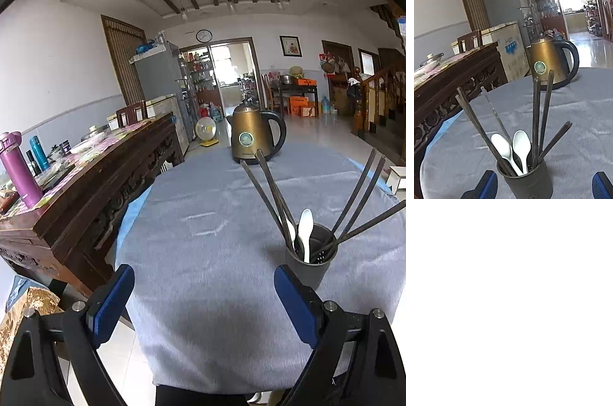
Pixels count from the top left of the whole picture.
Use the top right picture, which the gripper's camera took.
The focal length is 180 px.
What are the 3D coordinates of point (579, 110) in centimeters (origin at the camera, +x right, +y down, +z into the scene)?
(19.9, 3.0, 52.9)

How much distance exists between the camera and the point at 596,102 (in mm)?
534

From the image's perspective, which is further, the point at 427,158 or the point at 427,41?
the point at 427,41

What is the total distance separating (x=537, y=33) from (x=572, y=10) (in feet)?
5.217

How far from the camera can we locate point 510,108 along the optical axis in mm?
679

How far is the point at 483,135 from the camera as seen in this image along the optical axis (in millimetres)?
285

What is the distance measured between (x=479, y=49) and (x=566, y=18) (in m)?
4.303

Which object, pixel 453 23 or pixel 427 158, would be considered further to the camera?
pixel 453 23

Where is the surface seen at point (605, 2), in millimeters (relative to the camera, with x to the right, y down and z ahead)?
(2103, -2488, 3655)

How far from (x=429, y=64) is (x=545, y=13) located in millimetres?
4164

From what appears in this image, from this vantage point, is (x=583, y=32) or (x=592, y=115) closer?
(x=592, y=115)

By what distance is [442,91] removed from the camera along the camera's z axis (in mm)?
744

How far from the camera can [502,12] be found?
2973 mm

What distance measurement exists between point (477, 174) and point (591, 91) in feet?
1.535

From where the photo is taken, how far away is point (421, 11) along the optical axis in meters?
1.758

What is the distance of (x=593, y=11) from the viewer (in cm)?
413.4

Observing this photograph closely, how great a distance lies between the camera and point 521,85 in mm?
847
